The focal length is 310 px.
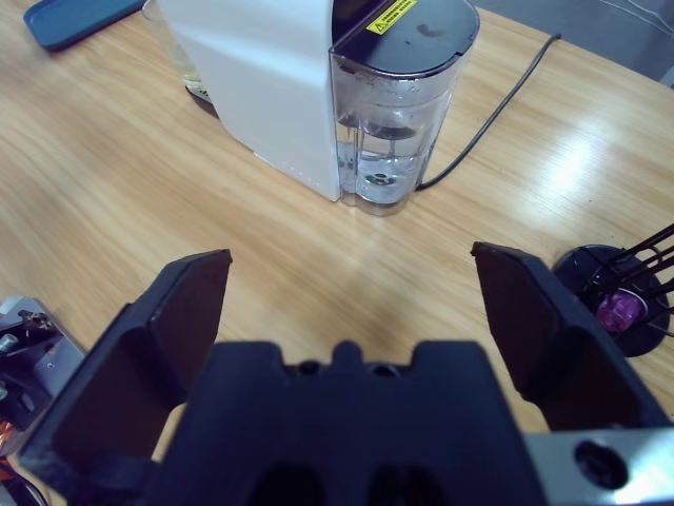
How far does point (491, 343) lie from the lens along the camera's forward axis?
0.954 feet

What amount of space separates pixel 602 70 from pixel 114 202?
2.179 ft

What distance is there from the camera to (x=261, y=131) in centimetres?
32.5

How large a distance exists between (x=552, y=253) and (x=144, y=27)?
26.36 inches

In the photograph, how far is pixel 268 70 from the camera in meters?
0.24

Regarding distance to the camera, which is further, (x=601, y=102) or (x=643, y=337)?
(x=601, y=102)

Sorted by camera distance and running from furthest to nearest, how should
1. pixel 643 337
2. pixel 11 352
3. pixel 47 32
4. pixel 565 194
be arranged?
1. pixel 47 32
2. pixel 565 194
3. pixel 643 337
4. pixel 11 352

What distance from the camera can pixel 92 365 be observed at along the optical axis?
62 mm

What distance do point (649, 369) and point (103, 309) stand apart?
523mm

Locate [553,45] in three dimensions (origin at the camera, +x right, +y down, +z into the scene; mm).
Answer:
(303, -324, 447)

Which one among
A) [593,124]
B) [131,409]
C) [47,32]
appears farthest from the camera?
[47,32]

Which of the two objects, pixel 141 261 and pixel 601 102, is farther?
pixel 601 102

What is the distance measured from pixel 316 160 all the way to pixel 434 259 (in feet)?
0.51

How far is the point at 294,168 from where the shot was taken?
34.4 centimetres

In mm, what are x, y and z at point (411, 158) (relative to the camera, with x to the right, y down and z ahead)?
(57, -94, 270)

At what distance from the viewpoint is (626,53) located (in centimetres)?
157.8

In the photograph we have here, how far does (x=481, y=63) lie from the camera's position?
1.425 ft

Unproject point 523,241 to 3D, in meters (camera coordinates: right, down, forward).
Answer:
(0.188, -0.027, 0.330)

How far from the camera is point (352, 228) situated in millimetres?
341

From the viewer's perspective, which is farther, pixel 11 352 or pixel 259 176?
pixel 259 176

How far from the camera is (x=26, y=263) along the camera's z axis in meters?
0.33

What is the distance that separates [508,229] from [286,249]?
0.782ft

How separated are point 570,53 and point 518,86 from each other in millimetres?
123
